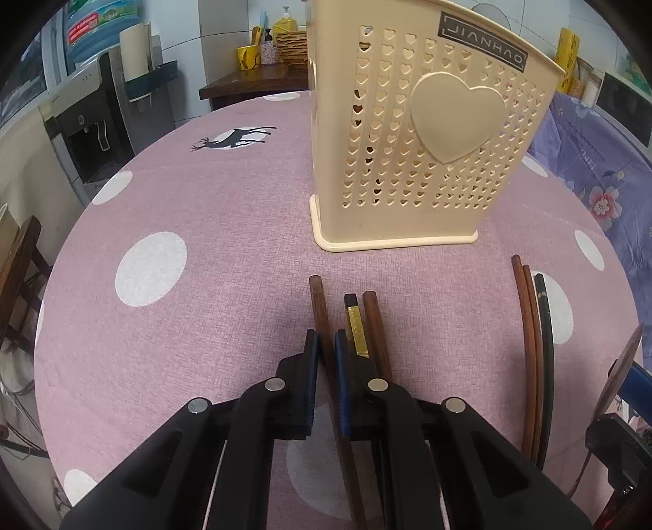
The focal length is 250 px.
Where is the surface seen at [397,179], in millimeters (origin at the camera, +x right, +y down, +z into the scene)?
(39, -51, 127)

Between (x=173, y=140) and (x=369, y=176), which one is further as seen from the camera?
(x=173, y=140)

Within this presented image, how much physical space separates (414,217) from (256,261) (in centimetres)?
10.6

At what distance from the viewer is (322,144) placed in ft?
0.348

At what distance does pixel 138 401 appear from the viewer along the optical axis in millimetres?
100

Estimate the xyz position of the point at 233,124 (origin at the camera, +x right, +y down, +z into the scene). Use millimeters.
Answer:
(-136, -217, 300)

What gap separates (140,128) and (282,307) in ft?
2.592

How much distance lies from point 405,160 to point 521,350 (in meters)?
0.143

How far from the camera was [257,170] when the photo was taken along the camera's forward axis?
22.2 cm

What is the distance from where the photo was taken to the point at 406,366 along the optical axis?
0.401ft

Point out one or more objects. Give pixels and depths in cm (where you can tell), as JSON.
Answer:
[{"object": "gold band", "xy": [355, 326]}, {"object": "single brown wooden chopstick", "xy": [317, 302], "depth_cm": 14.1}, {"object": "pink dotted tablecloth", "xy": [203, 212], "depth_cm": 18.6}, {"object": "cream perforated utensil holder", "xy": [412, 135], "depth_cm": 9.9}]

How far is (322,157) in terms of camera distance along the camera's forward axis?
11.3 centimetres

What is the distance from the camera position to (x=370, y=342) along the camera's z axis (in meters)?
0.129

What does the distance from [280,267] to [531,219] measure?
27.0cm

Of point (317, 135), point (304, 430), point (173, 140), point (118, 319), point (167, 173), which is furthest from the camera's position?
point (173, 140)

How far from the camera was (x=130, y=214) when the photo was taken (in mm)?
189

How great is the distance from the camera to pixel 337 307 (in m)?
0.142

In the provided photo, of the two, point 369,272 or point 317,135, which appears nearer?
point 317,135
